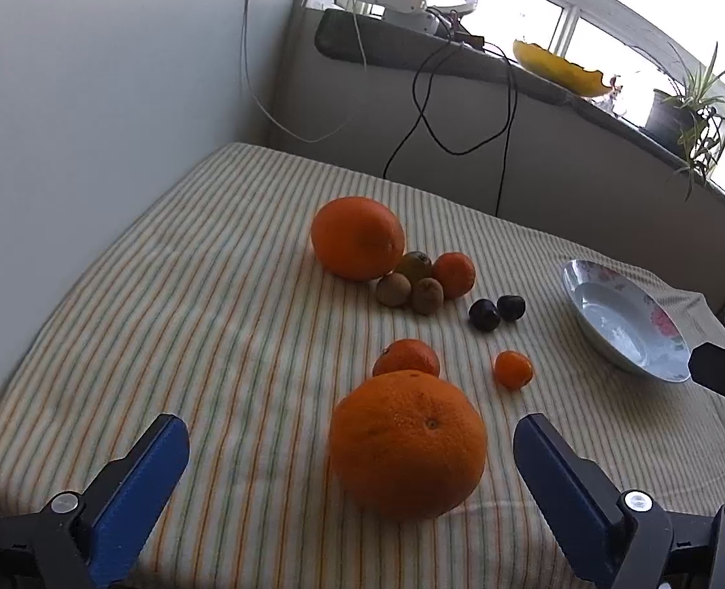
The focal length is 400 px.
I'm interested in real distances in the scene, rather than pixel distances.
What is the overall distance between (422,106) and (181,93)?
40.2 centimetres

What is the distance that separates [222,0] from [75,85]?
21.2 centimetres

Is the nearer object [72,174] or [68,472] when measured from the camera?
[68,472]

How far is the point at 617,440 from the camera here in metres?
0.242

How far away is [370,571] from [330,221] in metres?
0.225

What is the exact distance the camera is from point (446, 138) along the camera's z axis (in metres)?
0.616

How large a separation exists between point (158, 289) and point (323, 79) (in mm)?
477

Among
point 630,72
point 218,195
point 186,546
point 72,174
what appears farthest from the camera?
point 630,72

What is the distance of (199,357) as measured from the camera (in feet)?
0.699

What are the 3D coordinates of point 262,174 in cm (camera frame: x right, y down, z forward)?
(-10.7, -12.9, 40.8)

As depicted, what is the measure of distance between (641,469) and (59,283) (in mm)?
428

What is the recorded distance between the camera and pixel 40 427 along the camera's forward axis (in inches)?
5.82

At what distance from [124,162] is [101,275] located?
0.087 metres

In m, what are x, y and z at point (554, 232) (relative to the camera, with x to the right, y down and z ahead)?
(0.368, -0.120, 0.701)

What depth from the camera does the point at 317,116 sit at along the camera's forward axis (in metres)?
0.609

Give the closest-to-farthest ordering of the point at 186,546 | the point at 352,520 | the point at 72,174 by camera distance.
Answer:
the point at 186,546 < the point at 352,520 < the point at 72,174

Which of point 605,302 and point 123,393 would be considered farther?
point 605,302

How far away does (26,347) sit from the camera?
177mm

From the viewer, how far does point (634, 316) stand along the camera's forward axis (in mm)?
376

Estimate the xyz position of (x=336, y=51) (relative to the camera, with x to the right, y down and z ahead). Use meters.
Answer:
(-0.038, -0.375, 0.539)

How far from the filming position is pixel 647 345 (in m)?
0.348

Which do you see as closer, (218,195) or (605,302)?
(218,195)

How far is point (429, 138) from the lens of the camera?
618mm
